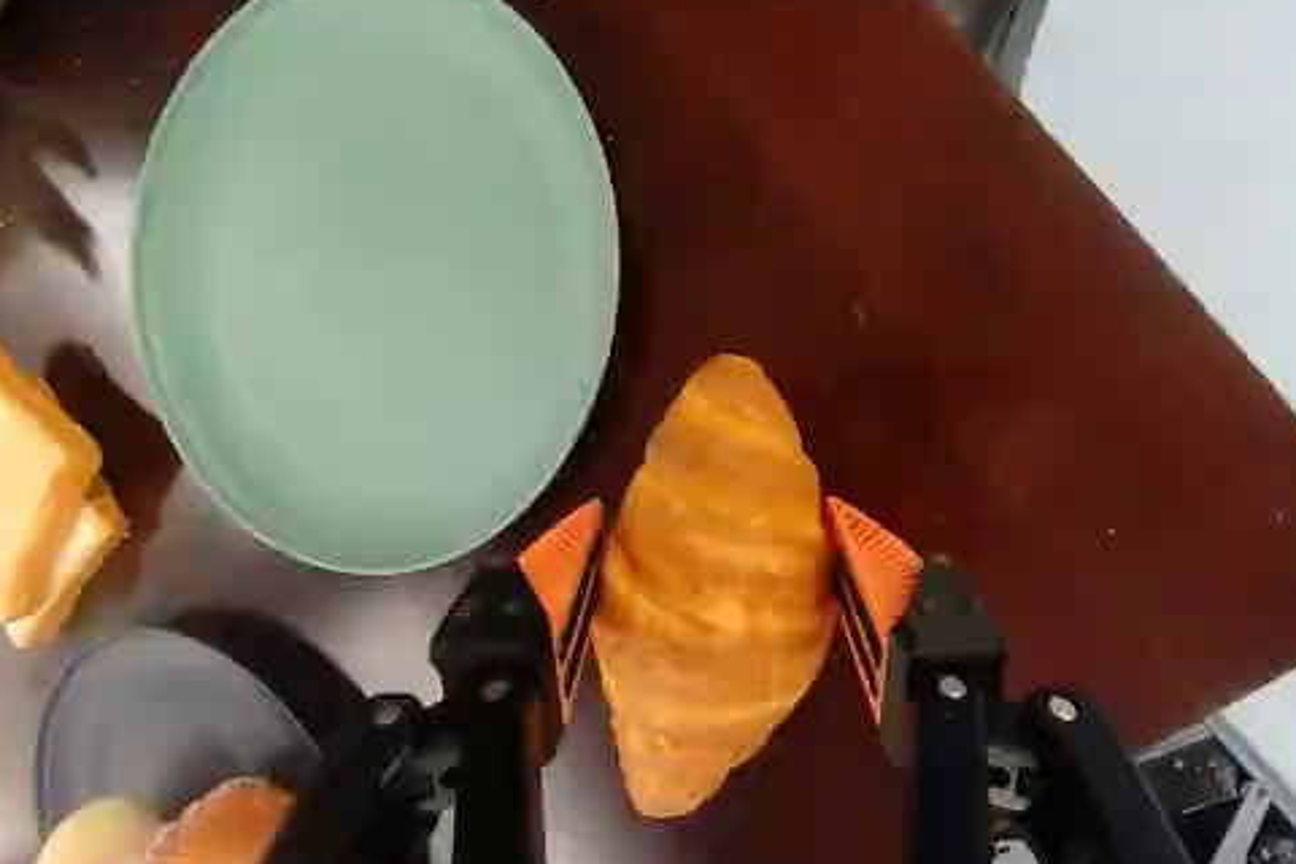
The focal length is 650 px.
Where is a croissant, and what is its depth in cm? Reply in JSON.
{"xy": [714, 627], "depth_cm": 15.8}
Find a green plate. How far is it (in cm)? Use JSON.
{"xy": [376, 238], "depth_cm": 28.0}
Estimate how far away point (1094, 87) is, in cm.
84.0
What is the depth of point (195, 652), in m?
0.32
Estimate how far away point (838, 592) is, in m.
0.18
